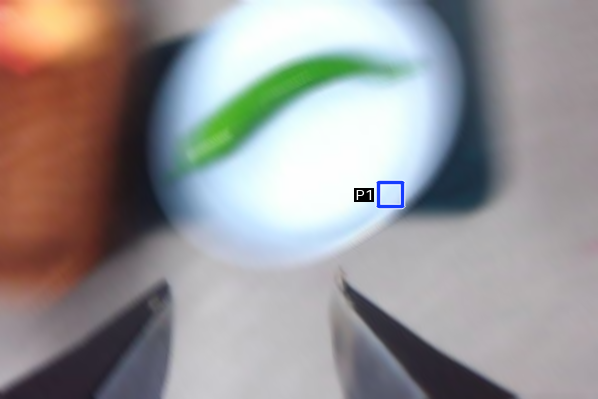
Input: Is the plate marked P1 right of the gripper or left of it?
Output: Right
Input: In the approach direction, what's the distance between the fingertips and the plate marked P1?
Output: 0.201 m
